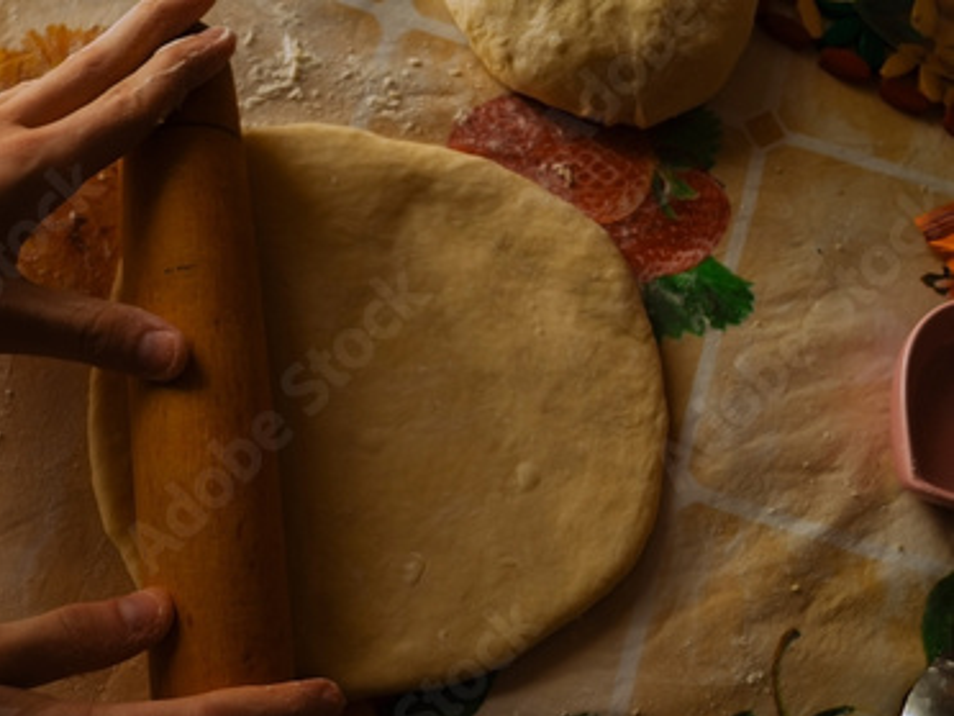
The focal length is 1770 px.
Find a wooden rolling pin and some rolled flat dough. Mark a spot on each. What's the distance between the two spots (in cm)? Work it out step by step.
Wooden rolling pin: at (211, 432), depth ≈ 60.7 cm
Rolled flat dough: at (434, 409), depth ≈ 66.2 cm
Gap across the image ≈ 8.1 cm
Depth gap = 66.2 - 60.7 = 5.5 cm
Total distance = sqrt(gap across the image^2 + depth gap^2) = sqrt(8.1^2 + 5.5^2) = 9.8 cm
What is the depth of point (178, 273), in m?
0.618
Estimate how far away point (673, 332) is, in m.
0.696
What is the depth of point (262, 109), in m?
0.708
